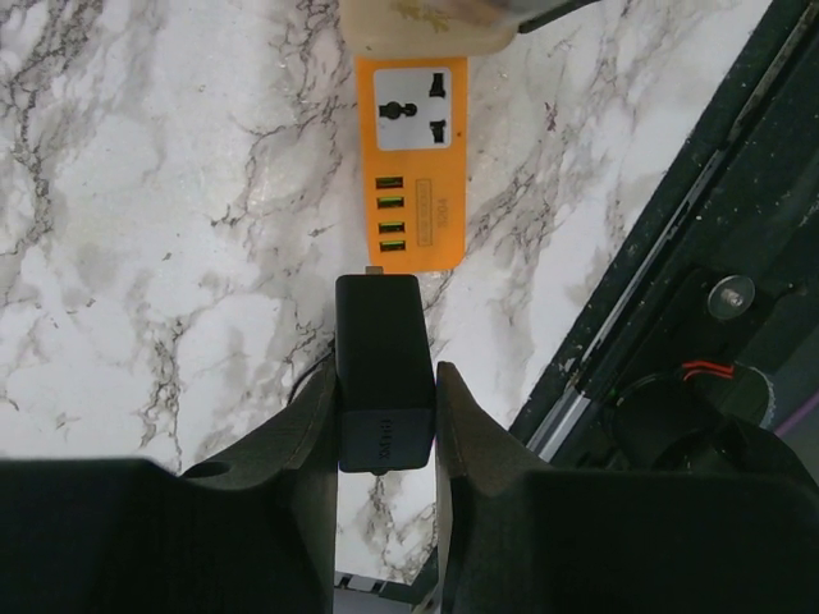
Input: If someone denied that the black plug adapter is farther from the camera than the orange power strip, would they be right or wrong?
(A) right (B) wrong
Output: (A) right
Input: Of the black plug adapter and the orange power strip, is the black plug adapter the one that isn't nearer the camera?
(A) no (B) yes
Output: (A) no
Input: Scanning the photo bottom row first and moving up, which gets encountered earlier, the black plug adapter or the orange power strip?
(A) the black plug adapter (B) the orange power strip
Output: (A) the black plug adapter
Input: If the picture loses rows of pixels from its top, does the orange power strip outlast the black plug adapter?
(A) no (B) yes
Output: (A) no
